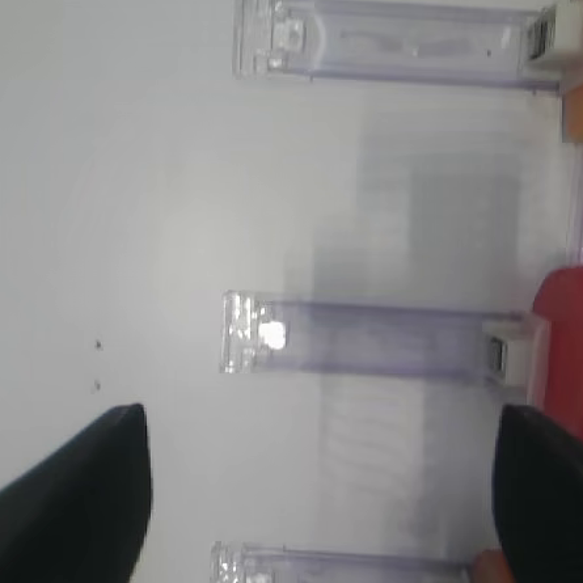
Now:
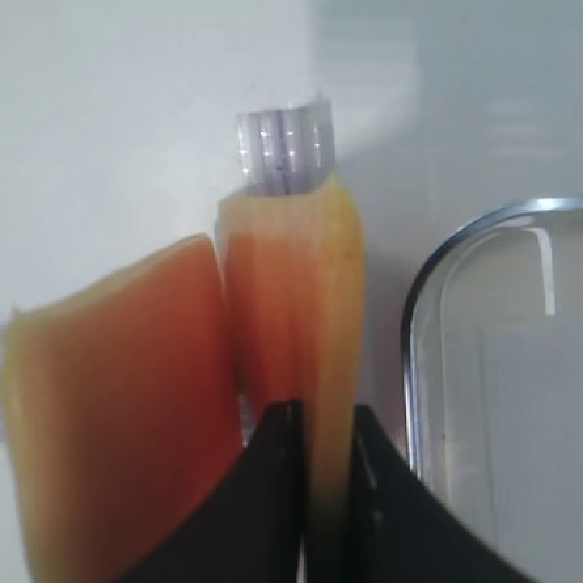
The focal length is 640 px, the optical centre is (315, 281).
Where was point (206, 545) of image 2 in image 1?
on the gripper
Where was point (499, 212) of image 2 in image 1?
out of view
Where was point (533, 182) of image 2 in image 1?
out of view
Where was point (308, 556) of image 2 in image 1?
on the gripper
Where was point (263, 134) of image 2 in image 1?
out of view
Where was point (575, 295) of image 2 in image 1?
out of view
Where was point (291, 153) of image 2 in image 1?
out of view
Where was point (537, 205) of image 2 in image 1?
out of view
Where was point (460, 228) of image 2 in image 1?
out of view
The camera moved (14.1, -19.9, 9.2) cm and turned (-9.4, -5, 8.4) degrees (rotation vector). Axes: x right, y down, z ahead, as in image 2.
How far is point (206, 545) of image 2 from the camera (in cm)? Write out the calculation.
In image 1: it moves with the camera, so can't triangulate
Estimated depth ≈ 7.3 cm
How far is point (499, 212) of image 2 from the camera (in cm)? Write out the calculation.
In image 1: out of view, so can't triangulate
Estimated depth ≈ 16.6 cm
